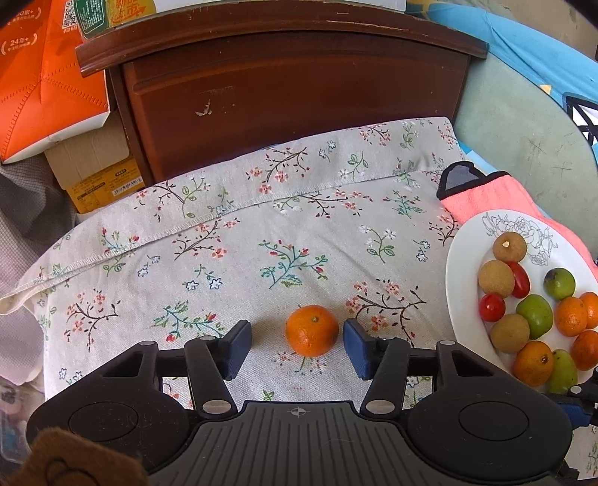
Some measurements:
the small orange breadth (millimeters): 30
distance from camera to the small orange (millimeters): 147
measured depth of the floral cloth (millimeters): 208
